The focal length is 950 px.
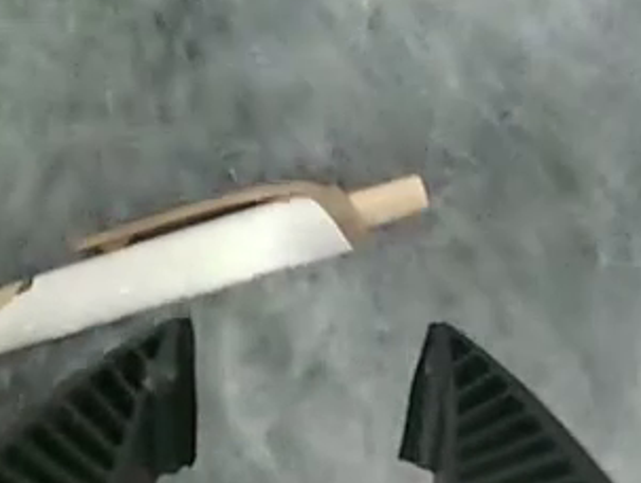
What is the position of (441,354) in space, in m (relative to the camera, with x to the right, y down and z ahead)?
(0.016, 0.015, 0.127)

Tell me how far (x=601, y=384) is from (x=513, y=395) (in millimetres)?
42

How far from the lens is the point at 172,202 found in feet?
0.541

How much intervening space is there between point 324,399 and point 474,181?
0.045 metres

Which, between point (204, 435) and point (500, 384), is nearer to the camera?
point (500, 384)

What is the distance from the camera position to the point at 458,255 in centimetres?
15.7

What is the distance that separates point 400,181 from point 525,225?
21 millimetres

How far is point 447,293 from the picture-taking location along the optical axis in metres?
0.158

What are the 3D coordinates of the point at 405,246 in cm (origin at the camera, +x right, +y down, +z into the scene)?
(1.4, 0.1, 15.8)

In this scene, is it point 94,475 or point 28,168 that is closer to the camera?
point 94,475

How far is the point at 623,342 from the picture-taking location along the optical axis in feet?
0.502

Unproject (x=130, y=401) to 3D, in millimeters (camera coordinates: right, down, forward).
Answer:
(-24, 20, 118)

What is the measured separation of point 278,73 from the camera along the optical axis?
0.523ft

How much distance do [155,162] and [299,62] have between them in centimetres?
3.1

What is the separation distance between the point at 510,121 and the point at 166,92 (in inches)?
2.30

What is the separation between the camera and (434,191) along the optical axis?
0.156m

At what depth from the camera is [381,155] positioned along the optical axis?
0.158 m

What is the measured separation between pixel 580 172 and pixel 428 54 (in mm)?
31

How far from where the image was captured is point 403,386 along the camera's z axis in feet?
0.526

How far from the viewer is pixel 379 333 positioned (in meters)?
0.160
